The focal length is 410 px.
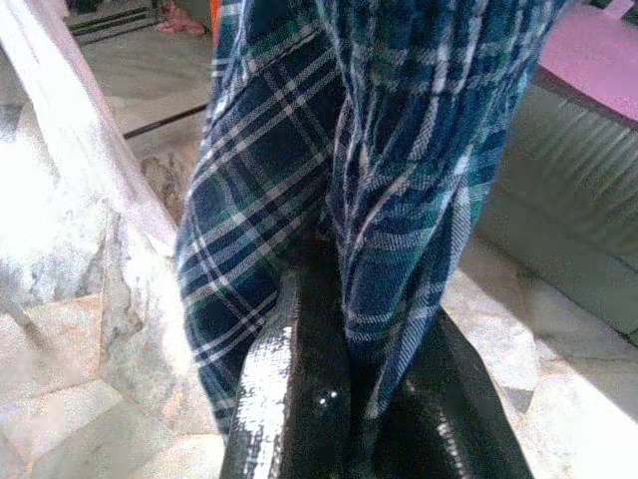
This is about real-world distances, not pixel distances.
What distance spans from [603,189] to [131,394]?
89.6cm

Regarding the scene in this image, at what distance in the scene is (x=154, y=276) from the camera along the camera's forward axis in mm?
928

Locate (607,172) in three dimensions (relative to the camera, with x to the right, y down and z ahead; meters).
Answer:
(0.426, -0.099, 0.601)

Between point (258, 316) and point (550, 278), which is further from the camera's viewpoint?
point (550, 278)

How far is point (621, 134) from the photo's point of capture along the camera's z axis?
1.926ft

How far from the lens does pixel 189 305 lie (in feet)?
0.356

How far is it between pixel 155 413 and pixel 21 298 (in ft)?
1.408

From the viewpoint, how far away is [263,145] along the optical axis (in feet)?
0.311

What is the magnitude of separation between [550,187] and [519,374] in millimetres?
381

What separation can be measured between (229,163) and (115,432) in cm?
82.2

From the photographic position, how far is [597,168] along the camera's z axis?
0.607 m

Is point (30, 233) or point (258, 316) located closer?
point (258, 316)

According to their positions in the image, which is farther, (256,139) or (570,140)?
(570,140)

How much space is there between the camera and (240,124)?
0.313 ft

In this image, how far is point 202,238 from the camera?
0.341 ft

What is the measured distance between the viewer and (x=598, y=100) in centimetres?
60.3

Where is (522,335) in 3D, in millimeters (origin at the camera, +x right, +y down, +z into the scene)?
(424, 207, 852)

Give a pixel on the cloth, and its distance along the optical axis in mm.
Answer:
(398, 180), 57 mm
